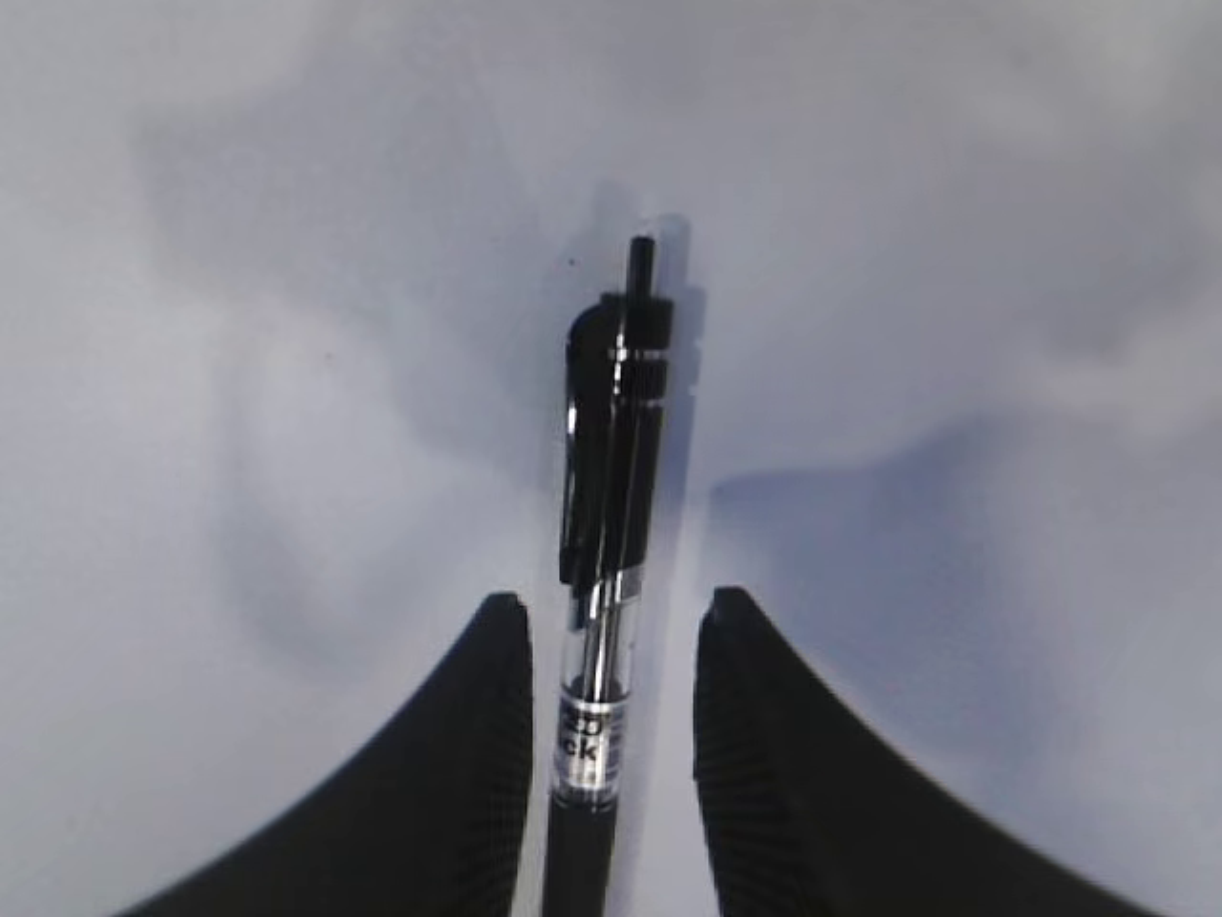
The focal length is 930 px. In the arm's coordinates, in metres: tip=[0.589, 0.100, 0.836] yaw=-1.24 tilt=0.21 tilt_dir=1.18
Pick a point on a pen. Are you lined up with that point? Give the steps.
Pen: at (611, 572)
Where the gripper would land: (627, 540)
Error right in the image: about -0.003 m
Error up in the image: about -0.005 m
Image right, in the arm's axes = (cos(yaw), sin(yaw)) = (cos(-1.24), sin(-1.24)) = (0.325, -0.946)
Image up, in the arm's axes = (-sin(yaw), cos(yaw)) = (0.946, 0.325)
Move = error right * image right + error up * image up = -0.003 * (0.325, -0.946) + (-0.005) * (0.946, 0.325) = (-0.006, 0.001) m
Goal = tip + move = (0.589, 0.100) + (-0.006, 0.001) = (0.583, 0.101) m
Length of the move = sqrt((-0.006)^2 + 0.001^2) = 0.006 m
Lined up (within 0.02 m)? 0.006 < 0.02, so yes
